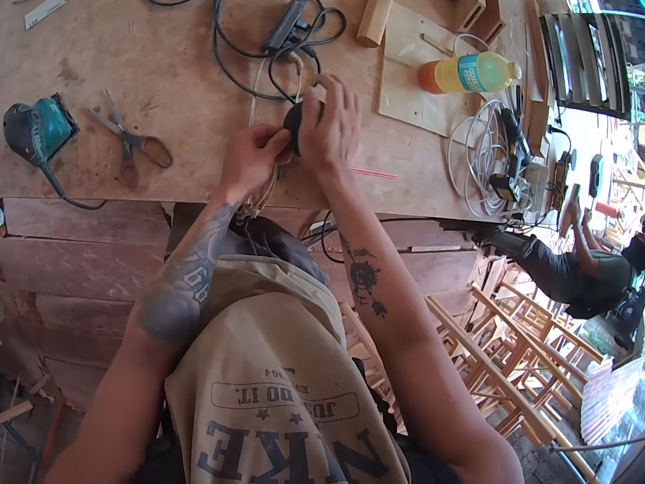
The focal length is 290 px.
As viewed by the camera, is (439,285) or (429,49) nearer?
(429,49)

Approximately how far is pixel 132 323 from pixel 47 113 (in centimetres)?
36.2

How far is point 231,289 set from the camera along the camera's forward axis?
1.420 ft

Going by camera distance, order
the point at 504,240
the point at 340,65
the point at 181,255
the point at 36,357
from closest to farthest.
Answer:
the point at 181,255
the point at 340,65
the point at 504,240
the point at 36,357

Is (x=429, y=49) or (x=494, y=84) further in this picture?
(x=429, y=49)

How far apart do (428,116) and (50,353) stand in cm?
223.7

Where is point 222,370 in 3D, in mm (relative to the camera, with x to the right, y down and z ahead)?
(-92, 127, 251)

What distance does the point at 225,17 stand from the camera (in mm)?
381

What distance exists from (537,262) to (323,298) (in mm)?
1435

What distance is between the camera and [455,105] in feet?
2.037

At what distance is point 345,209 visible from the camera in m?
0.392

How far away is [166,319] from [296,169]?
0.359m

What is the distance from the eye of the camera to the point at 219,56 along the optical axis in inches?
15.78

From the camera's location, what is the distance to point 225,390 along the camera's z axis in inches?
9.15

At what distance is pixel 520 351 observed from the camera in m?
1.634

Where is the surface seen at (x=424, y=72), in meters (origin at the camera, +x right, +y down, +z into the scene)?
(0.246, -0.371, 0.547)

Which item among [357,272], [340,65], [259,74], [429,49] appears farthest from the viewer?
[429,49]

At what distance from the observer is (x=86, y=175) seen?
38.6cm

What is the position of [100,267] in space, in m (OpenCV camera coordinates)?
(-1.049, 0.143, 1.089)

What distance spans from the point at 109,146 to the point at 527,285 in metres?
3.358

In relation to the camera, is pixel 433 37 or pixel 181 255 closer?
pixel 181 255

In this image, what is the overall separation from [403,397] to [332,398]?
0.116 m

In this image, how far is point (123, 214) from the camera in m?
1.050
